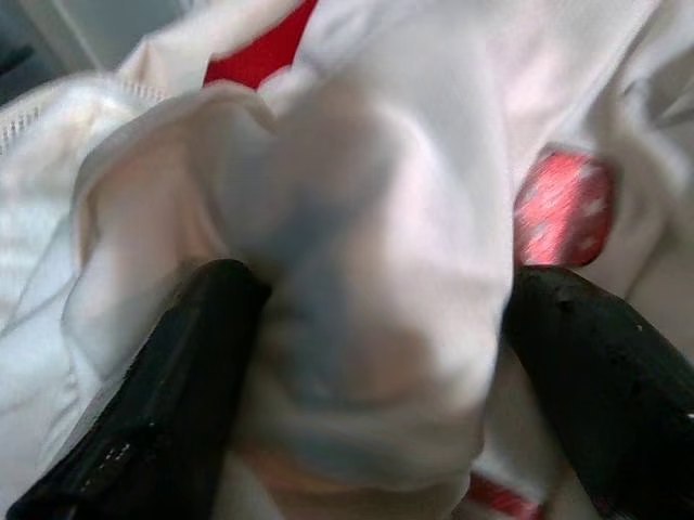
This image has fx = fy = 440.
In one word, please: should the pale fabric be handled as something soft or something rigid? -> Soft
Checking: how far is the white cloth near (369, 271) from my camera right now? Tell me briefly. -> Looks like 7.0 cm.
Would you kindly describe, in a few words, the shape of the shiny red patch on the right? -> Roughly rectangular with rounded corners
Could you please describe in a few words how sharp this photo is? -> Rather soft and blurry
